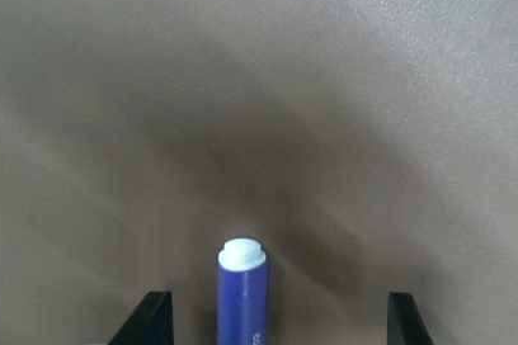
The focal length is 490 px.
which way to nudge the arm for the dark purple pen, left or right Left
Can you tell how far the dark purple pen is from the camera? Say it as you would aloud. Fifteen centimetres
